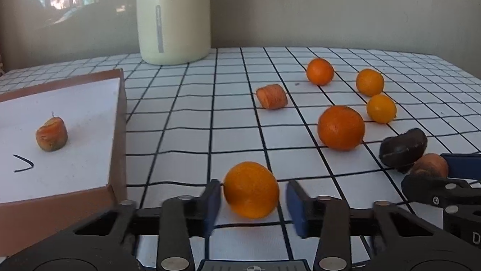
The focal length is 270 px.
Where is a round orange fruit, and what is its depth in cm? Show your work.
Pixel: (249, 187)
Opposite edges: (235, 165), (267, 215)
Size in pixels = sqrt((267 - 235)^2 + (215 - 165)^2) = 59 px
True size: about 3.6 cm
Distance from the camera = focal length * true size / size in pixels = 270 * 3.6 / 59 = 16.5 cm
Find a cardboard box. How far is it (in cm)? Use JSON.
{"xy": [49, 201], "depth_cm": 10.5}
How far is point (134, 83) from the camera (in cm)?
37.5
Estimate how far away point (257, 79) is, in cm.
38.7
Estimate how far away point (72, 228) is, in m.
0.067
